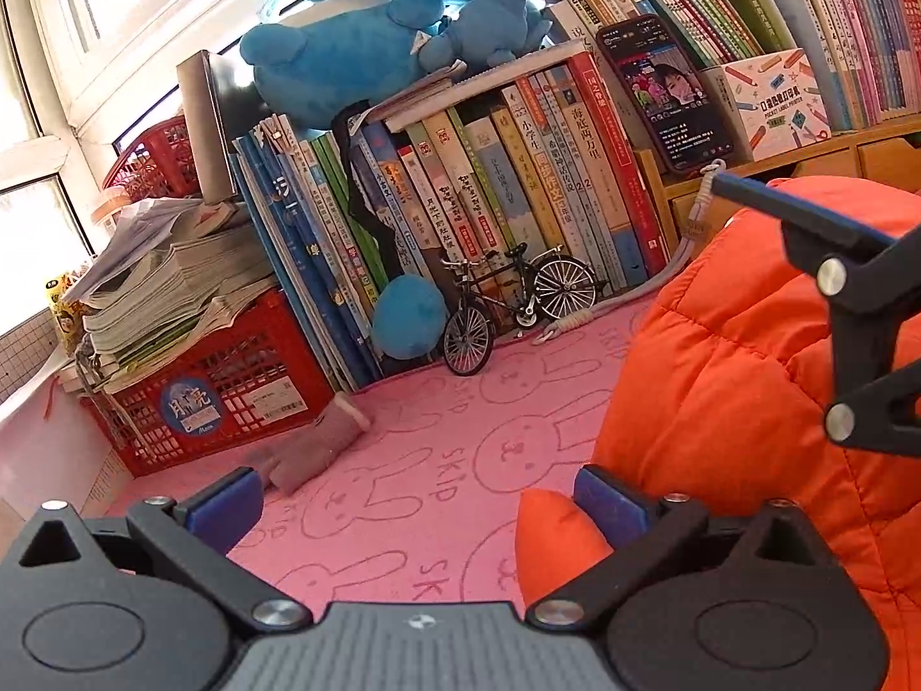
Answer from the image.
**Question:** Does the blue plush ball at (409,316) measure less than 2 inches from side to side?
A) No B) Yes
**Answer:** A) No

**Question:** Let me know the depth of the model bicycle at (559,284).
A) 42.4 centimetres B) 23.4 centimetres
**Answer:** A) 42.4 centimetres

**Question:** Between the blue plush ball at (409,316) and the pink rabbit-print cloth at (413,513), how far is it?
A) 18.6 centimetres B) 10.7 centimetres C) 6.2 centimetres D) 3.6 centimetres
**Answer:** A) 18.6 centimetres

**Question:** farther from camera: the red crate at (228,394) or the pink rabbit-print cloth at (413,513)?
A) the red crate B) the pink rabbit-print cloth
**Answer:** A) the red crate

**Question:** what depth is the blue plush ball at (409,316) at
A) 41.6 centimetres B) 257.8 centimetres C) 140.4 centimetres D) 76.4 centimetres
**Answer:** A) 41.6 centimetres

